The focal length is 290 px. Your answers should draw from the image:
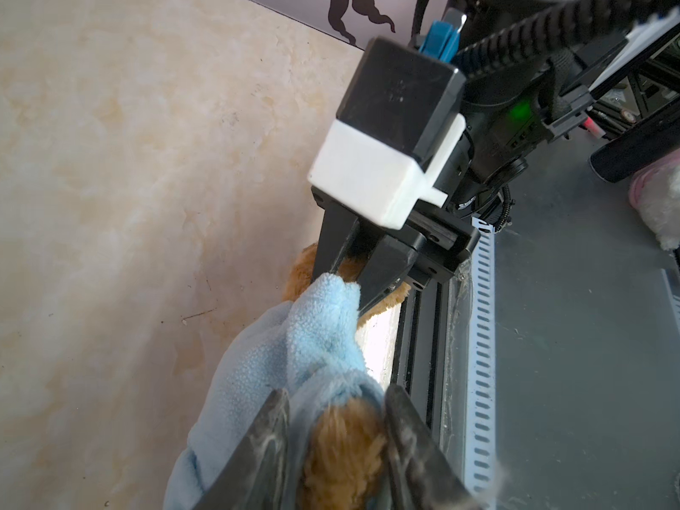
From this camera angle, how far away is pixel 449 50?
0.297ft

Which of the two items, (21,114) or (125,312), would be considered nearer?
(125,312)

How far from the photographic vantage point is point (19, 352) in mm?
258

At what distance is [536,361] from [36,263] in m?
0.590

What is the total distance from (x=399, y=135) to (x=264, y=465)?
8.6cm

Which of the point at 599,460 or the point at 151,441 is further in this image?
the point at 599,460

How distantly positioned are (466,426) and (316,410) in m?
0.316

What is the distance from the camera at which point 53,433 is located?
0.807ft

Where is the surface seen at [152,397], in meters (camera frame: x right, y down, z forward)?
(-0.178, 0.125, 0.272)

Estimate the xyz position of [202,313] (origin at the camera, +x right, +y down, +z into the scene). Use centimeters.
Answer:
(-14.9, 5.9, 30.7)

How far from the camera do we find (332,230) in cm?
15.8

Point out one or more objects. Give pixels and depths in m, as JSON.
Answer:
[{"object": "blue shirt", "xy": [258, 353], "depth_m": 0.133}]

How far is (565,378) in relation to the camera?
0.388 metres

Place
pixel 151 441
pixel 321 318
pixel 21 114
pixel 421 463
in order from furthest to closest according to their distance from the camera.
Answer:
pixel 21 114 > pixel 151 441 > pixel 321 318 > pixel 421 463

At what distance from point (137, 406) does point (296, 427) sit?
0.258 metres

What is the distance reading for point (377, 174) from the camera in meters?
0.083

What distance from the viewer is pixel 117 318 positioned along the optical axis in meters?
0.286

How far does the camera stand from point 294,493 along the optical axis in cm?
8.8
